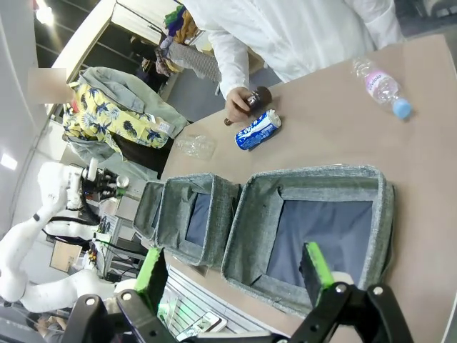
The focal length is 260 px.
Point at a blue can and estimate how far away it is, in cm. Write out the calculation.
Location: (250, 137)
Opposite edges: (252, 122), (264, 139)
Apparent size = sqrt((264 - 252)**2 + (139 - 122)**2) = 21 px
Real size ~ 5.3 cm
Depth = focal length * real size / apparent size = 260 * 5.3 / 21 = 65.6 cm
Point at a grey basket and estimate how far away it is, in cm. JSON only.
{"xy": [333, 185], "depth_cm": 42.4}
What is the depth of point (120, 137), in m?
1.26
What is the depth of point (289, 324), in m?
0.40
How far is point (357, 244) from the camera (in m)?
0.36
